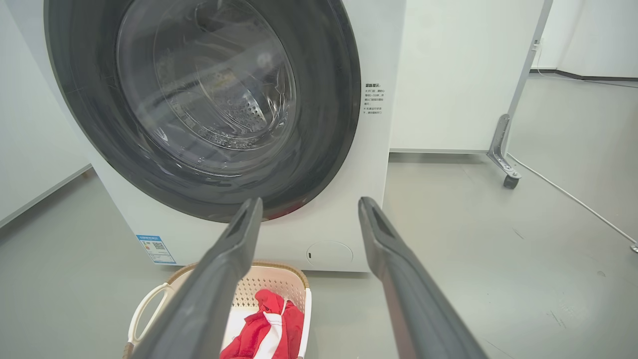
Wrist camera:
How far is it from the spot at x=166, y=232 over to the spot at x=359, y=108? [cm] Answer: 51.4
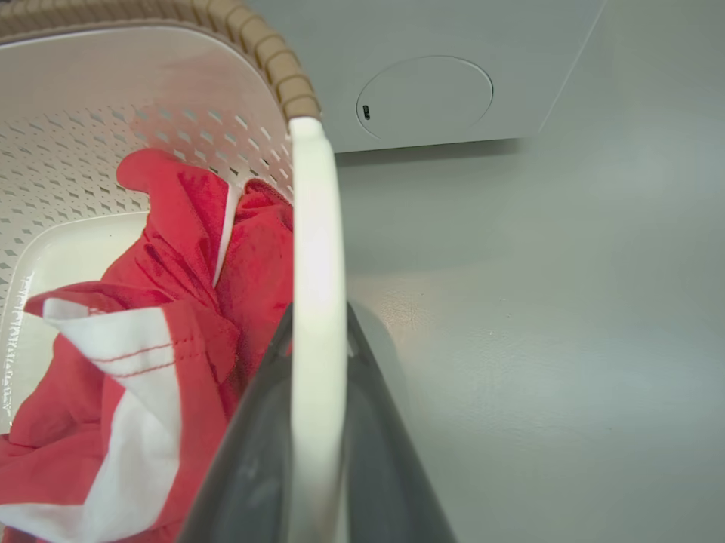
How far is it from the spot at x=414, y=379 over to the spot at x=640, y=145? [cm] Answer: 20.0
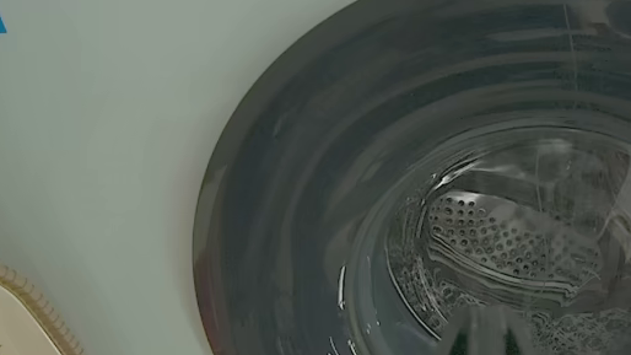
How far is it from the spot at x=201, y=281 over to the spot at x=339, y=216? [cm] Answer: 10.5
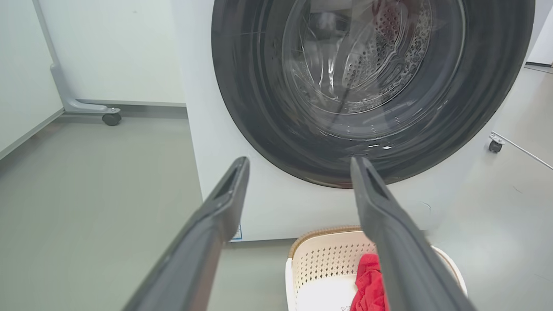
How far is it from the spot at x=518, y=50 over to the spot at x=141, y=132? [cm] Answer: 116.6
